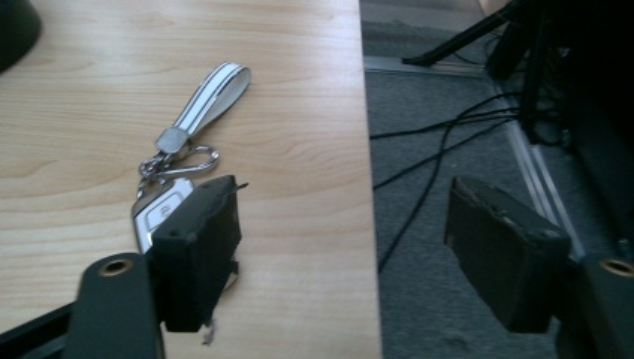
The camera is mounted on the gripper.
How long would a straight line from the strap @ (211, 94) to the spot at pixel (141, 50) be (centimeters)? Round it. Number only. 10
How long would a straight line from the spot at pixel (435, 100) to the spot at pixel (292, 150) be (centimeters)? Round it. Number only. 109
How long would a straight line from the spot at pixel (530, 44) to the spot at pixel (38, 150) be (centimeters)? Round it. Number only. 139
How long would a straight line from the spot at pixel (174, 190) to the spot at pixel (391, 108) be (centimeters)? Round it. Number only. 106
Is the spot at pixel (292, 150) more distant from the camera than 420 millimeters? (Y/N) N.
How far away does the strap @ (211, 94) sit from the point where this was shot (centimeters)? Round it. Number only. 22
